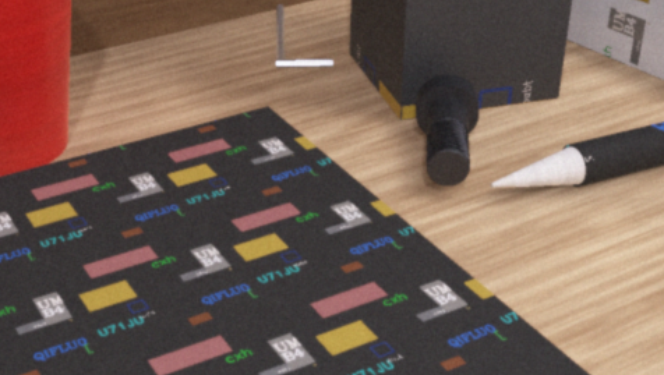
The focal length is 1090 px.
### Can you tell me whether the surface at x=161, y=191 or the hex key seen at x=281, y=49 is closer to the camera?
The surface at x=161, y=191

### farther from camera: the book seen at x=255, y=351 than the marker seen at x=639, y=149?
No

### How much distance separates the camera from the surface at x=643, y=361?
32.8 centimeters

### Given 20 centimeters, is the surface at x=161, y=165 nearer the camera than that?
No

